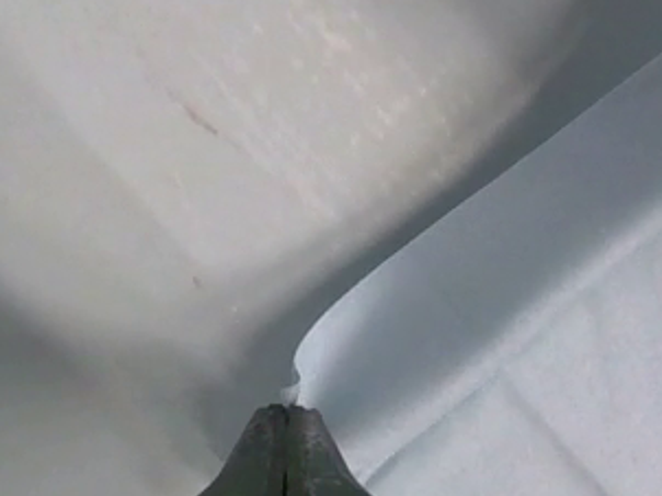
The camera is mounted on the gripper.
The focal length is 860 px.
[request] How far off is the light-blue cloth at pixel x=641, y=372 from whoever took this picture?
A. 10.1 inches B. 7.2 inches
[reply] B. 7.2 inches
[request] At what distance from the camera does pixel x=393, y=113 appear?
A. 6.3 inches B. 11.6 inches
[reply] A. 6.3 inches
[request] How far back from the lens is pixel x=141, y=119?
A. 2.8 inches B. 4.0 inches C. 5.8 inches
[reply] C. 5.8 inches
